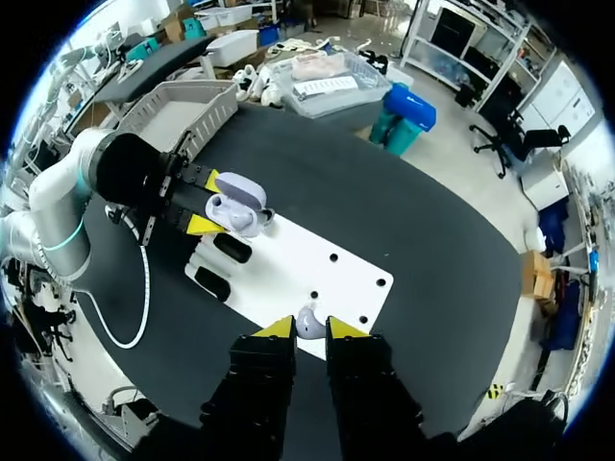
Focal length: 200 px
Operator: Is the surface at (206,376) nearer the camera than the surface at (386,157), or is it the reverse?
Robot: the surface at (206,376)
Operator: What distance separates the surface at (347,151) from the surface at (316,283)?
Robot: 10.0 inches
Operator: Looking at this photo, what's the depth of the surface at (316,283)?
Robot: 11.3 inches
